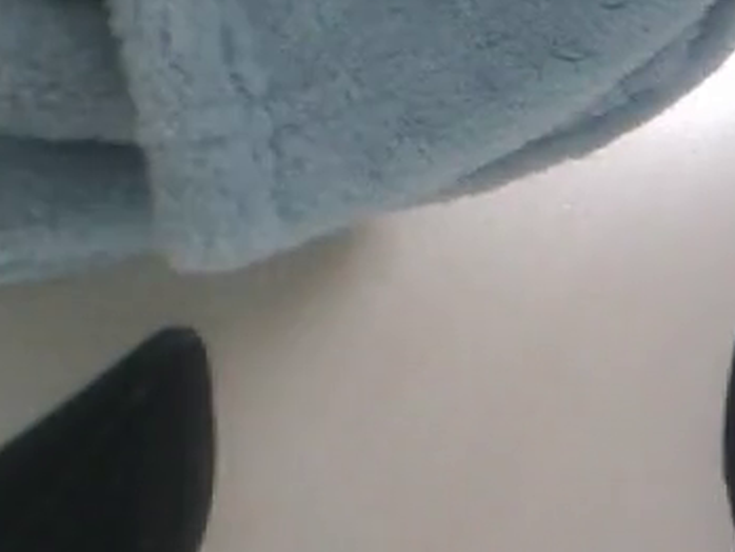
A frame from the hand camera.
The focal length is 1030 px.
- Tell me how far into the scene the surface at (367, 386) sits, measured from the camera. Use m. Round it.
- around 0.21m
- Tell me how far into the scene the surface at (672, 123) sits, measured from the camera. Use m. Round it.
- around 0.34m
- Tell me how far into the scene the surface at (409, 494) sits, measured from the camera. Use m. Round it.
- around 0.21m
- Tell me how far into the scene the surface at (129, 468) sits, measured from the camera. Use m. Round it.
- around 0.10m
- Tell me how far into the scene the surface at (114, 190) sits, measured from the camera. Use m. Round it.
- around 0.16m
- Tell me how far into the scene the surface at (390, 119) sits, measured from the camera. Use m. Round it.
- around 0.17m
